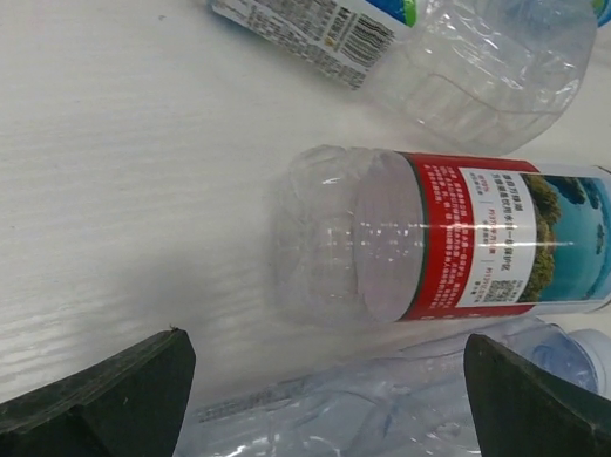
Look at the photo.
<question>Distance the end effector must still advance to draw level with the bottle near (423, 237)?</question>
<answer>1.3 in</answer>
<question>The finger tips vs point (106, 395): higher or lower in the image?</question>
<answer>higher</answer>
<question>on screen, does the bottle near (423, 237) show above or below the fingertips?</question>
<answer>above</answer>
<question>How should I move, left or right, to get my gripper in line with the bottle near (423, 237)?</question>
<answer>right</answer>
